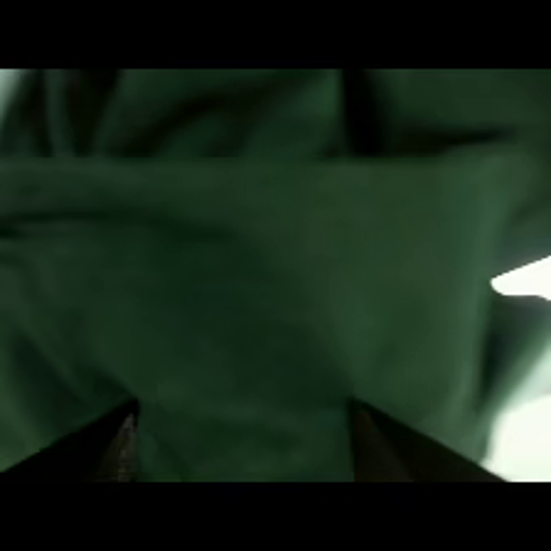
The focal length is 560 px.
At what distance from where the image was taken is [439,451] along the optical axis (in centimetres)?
14.9

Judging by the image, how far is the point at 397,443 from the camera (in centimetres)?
15.9

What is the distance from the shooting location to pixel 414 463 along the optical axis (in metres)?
0.146

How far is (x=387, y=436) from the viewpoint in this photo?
16.6 centimetres
